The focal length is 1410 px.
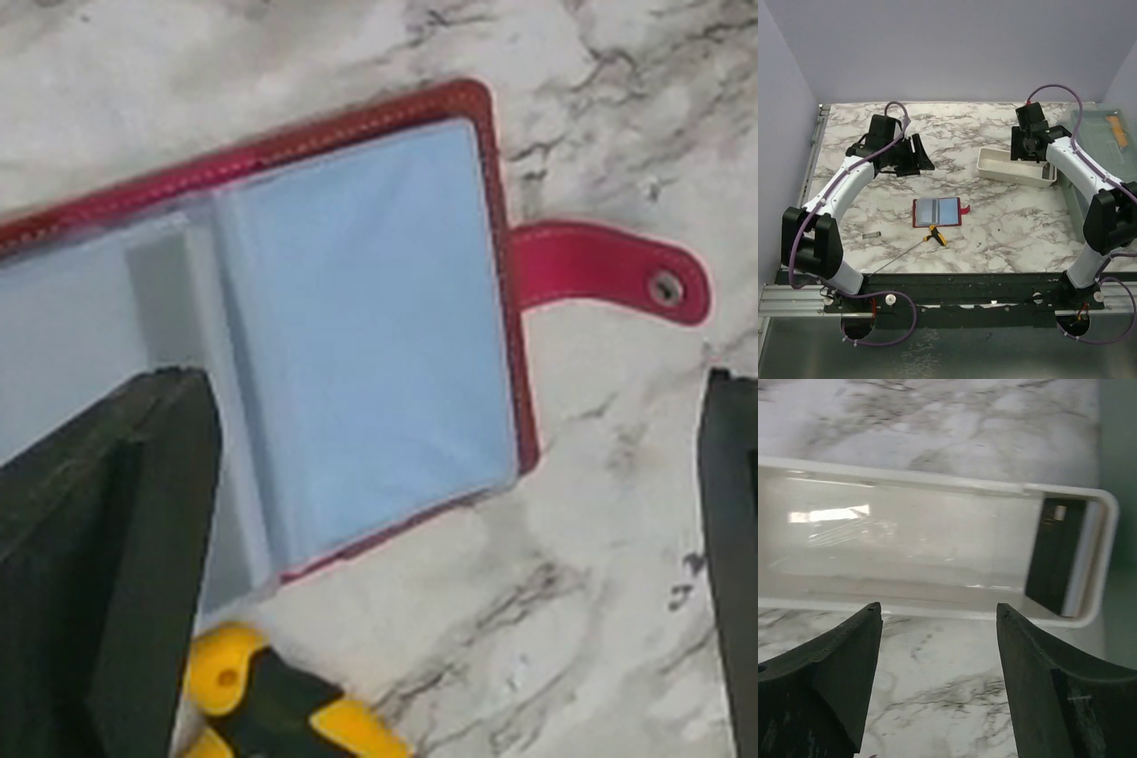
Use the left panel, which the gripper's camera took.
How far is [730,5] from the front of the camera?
35.4 centimetres

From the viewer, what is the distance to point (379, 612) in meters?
0.361

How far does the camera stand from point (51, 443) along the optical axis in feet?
0.400

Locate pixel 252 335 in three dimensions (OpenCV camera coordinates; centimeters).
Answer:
(-2.6, -1.0, 30.3)

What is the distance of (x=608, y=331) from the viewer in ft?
1.214

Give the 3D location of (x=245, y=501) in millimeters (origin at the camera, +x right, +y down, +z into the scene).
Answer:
(-28, 26, 316)

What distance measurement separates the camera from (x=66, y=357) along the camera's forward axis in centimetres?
27.9

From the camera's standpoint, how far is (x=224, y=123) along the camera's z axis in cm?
29.3

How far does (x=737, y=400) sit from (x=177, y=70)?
181 millimetres

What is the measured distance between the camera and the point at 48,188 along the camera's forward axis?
10.99 inches

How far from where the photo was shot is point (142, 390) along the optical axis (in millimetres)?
137

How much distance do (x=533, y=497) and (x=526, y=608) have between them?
0.033 m

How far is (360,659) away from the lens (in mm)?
364

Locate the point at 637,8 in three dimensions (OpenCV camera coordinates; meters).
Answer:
(0.064, -0.092, 0.339)

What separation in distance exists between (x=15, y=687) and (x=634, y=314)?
0.966ft

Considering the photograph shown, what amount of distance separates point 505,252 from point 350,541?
7.6cm
